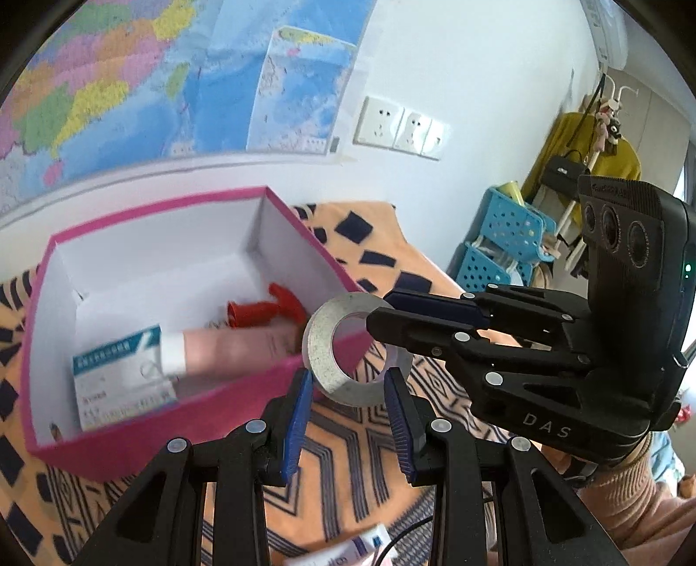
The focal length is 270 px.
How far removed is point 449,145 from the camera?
1.682 ft

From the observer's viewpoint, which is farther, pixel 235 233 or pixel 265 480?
pixel 235 233

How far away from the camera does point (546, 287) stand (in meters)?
0.940

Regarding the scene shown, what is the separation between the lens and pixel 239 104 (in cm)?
25.7

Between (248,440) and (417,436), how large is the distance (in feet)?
0.169

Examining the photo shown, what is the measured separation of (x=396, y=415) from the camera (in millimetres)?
87

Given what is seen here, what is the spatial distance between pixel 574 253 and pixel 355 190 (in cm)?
95.8

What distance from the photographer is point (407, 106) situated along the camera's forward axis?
1.279 feet

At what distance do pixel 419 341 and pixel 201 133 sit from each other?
32.4 cm

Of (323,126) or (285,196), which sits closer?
(323,126)

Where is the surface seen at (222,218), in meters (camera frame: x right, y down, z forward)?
(-0.153, -0.081, 0.299)

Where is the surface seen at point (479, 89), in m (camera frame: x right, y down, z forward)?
(0.286, -0.439, 0.433)

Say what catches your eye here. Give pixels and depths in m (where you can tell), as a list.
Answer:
- pink tube (235,348): 0.218 m
- small white-and-teal carton (117,370)
- pink box (130,440)

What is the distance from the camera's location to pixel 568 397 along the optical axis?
0.073 m

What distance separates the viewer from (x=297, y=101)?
0.970 feet

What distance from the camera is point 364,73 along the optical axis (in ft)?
1.018

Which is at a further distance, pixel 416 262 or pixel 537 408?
pixel 416 262

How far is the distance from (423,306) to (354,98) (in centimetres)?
34.8
